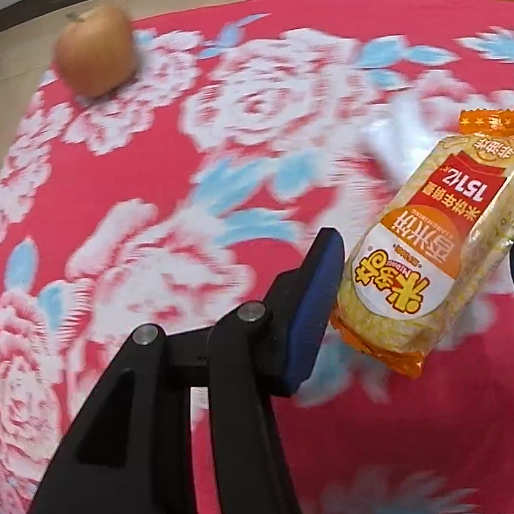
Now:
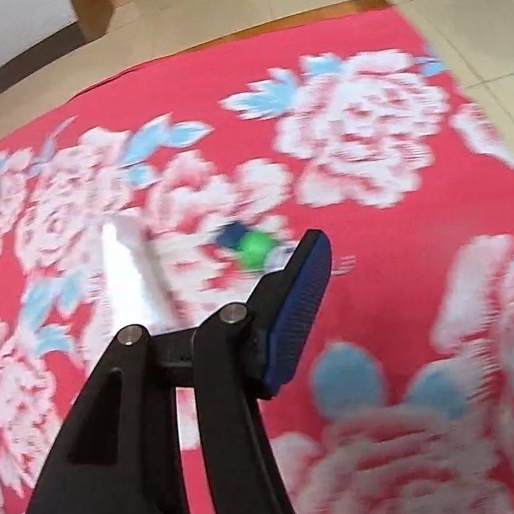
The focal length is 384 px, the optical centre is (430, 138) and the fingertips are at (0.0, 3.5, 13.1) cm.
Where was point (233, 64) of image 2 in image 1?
[455, 13]
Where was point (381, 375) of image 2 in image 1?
out of view
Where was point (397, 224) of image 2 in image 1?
out of view
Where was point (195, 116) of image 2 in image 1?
[434, 44]
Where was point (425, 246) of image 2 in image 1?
out of view
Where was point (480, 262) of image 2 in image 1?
out of view
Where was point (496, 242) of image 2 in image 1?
out of view
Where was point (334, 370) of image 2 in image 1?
out of view
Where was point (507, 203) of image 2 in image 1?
out of view
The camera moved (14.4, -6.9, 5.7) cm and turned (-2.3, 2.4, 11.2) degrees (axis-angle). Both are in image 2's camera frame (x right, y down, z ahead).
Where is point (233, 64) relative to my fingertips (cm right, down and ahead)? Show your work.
Same point in image 1: (455, 13)
Lens distortion: too large to triangulate
Depth: about 27.5 cm
Right of the camera: about -15.8 cm
Down from the camera: about -5.9 cm
From the fingertips = (right, down, depth) - fingertips = (-15.8, -5.9, 27.5) - (0.0, 3.5, 13.1) = (-15.8, -9.4, 14.4) cm
Between the fingers? no
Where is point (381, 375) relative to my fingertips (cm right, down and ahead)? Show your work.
Same point in image 1: out of view, so can't triangulate
Depth: about 14.9 cm
Right of the camera: about -2.2 cm
Down from the camera: about 10.8 cm
From the fingertips = (right, down, depth) - fingertips = (-2.2, 10.8, 14.9) - (0.0, 3.5, 13.1) = (-2.2, 7.3, 1.8) cm
Between the fingers? no
